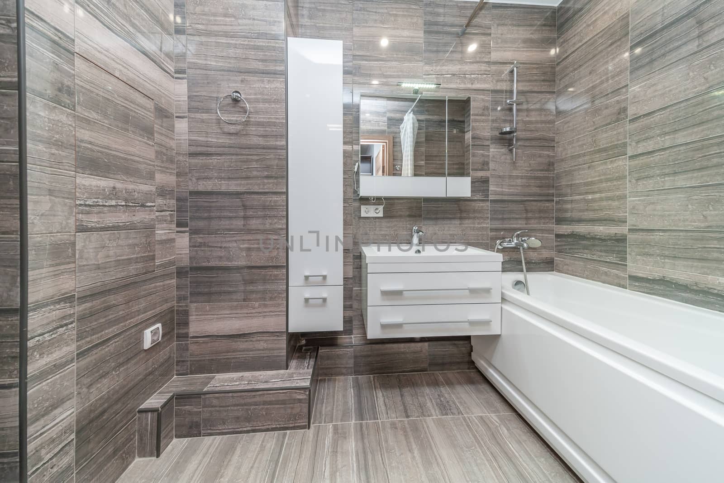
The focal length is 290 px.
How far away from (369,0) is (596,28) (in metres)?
1.47

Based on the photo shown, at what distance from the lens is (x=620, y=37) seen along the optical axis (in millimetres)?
1691

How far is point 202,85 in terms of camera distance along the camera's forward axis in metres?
1.53

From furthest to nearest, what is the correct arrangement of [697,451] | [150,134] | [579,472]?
[150,134] > [579,472] > [697,451]

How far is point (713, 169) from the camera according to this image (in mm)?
1283

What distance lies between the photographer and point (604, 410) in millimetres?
1023

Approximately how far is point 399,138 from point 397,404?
1.69 metres

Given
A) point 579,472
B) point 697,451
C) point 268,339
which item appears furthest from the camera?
point 268,339

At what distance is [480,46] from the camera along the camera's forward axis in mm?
2104

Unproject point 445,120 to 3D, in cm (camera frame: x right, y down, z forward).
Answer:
(59, -85, 206)

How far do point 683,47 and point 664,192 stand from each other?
68 cm

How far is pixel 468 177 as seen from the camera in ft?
6.82

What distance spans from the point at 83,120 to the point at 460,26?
227 centimetres

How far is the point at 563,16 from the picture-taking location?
211 centimetres

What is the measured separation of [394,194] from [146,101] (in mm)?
1401

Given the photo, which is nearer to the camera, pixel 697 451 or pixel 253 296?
pixel 697 451

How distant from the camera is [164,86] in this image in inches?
57.1

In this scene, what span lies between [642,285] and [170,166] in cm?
260

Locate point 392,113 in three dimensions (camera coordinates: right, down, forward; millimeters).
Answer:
(209, -876, 2006)

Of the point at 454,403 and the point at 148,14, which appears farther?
the point at 454,403

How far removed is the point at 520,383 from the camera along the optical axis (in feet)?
5.06

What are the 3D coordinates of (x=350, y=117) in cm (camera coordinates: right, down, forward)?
(-8, -85, 199)

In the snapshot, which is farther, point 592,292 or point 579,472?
point 592,292
